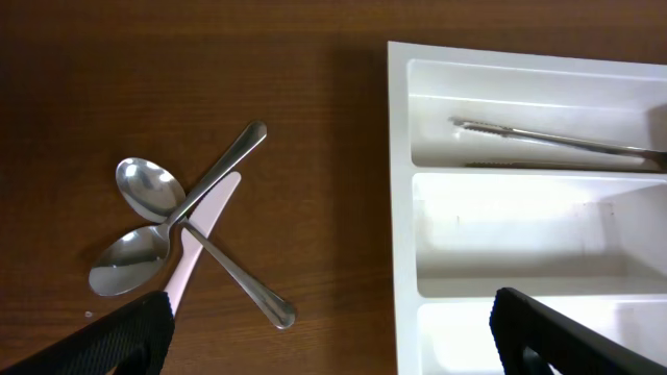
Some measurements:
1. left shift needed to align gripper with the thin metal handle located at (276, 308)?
Yes.
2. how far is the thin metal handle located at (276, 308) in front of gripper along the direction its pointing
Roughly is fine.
Approximately 14 cm.
